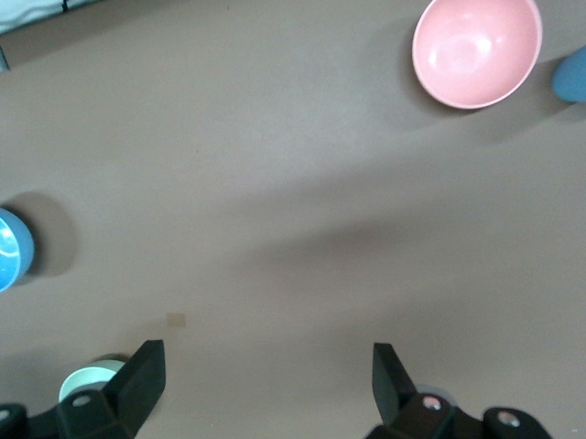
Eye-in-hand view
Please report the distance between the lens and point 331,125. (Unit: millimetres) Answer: ~471 millimeters
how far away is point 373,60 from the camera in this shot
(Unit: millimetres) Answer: ~450 millimeters
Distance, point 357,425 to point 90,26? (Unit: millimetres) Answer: ~702 millimeters
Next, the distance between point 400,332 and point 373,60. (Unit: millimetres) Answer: ~379 millimeters
